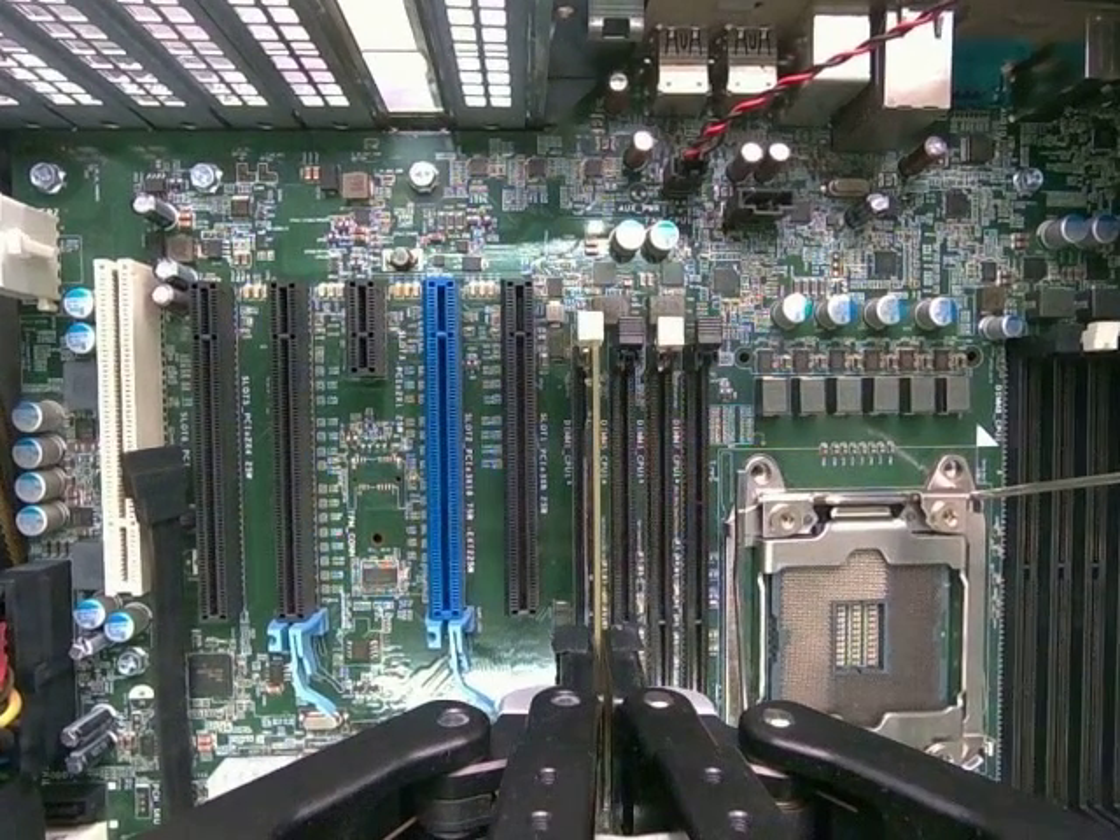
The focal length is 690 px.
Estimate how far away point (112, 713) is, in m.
0.189
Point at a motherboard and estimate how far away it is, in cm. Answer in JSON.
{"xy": [377, 475], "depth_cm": 19.0}
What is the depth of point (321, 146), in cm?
18.6
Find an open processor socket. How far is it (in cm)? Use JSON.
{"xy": [858, 604], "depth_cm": 19.4}
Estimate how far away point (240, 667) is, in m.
0.190
